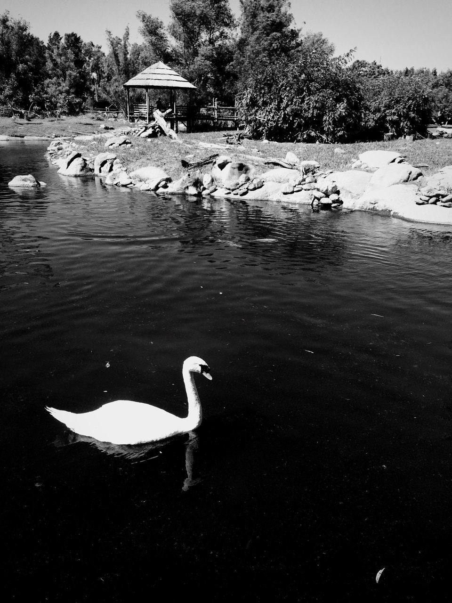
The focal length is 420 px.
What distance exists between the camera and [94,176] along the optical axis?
24531 mm

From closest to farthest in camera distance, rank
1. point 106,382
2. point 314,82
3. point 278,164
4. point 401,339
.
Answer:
point 106,382, point 401,339, point 278,164, point 314,82

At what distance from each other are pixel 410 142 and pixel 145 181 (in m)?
16.8

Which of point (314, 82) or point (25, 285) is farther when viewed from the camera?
point (314, 82)

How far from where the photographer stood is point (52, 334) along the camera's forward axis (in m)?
7.22

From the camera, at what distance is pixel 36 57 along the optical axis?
66.4m

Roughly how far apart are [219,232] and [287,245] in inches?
99.0

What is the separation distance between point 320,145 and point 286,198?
966 centimetres

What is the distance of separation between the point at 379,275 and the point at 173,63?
50391 mm

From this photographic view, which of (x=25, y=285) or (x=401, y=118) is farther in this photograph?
(x=401, y=118)

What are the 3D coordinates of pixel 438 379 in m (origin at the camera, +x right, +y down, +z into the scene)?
(3.12, 1.15, 6.16)

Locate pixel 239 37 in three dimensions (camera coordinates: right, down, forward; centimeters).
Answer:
(166, -3154, 5028)

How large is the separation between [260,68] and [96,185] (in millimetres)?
16491

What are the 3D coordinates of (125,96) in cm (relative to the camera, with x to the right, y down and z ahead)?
(-1571, -3212, 6594)

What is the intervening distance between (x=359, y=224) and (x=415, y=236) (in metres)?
2.12

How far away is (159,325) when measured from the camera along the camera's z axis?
768 cm

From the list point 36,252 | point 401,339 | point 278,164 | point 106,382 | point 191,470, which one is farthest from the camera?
point 278,164

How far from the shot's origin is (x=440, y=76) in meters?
58.1

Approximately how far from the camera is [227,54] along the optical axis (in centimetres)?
4916

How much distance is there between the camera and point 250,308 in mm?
8508

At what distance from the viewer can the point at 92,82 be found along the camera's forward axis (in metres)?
79.8

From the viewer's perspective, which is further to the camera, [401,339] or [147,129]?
[147,129]

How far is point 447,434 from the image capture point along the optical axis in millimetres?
5109
